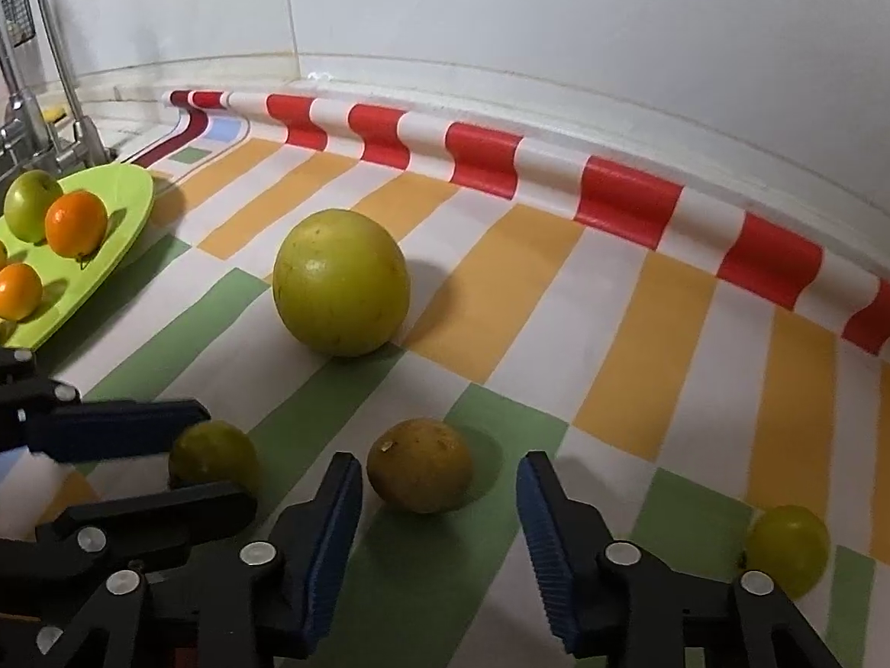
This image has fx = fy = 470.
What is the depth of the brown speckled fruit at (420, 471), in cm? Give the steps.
Real size ≈ 2.5 cm
Opposite edges: (420, 418), (420, 513)
Size in the image = 513 - 418 = 95 px
Distance from the camera = focal length · real size / size in the image = 470 · 2.5 / 95 = 12.4 cm
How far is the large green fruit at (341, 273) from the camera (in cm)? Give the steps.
Real size ≈ 4.9 cm
Opposite edges: (341, 209), (341, 356)
Size in the image = 356 - 209 = 147 px
Distance from the camera = focal length · real size / size in the image = 470 · 4.9 / 147 = 15.7 cm
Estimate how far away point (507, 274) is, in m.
0.197
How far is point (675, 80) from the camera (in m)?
0.168
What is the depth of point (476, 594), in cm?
11.3
